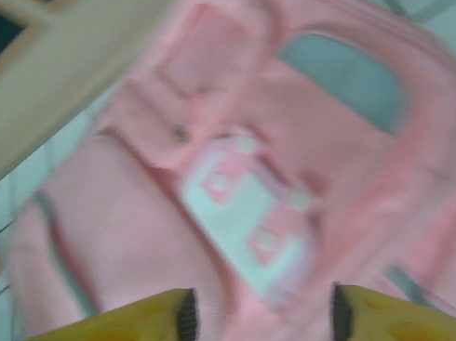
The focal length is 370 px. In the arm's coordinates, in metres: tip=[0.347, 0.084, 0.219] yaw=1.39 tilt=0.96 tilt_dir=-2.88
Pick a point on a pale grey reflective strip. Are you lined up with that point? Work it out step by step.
Pale grey reflective strip: pixel (87, 307)
Where the gripper would land, going straight down: (383, 308)
Error right in the image ≈ -0.209 m
Error up in the image ≈ 0.004 m
Image right, in the arm's axes = (cos(yaw), sin(yaw)) = (cos(1.39), sin(1.39)) = (0.180, 0.984)
Image up, in the arm's axes = (-sin(yaw), cos(yaw)) = (-0.984, 0.180)
Move = error right * image right + error up * image up = -0.209 * (0.180, 0.984) + 0.004 * (-0.984, 0.180) = (-0.042, -0.205) m
Goal = tip + move = (0.347, 0.084) + (-0.042, -0.205) = (0.305, -0.121) m
Distance to move = sqrt((-0.042)^2 + (-0.205)^2) = 0.209 m
Lined up (within 0.02 m)? 0.209 >= 0.02, so no
